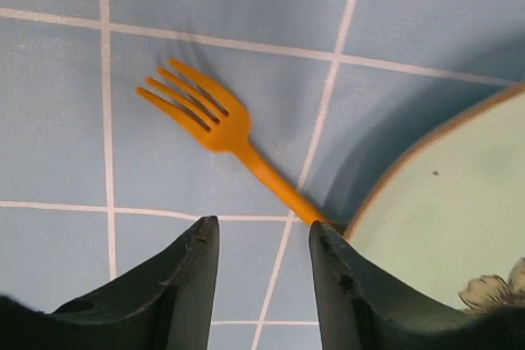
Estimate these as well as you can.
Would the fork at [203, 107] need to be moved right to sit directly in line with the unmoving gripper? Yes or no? Yes
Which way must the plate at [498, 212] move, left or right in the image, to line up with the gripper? Left
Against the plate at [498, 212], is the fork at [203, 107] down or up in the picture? Up
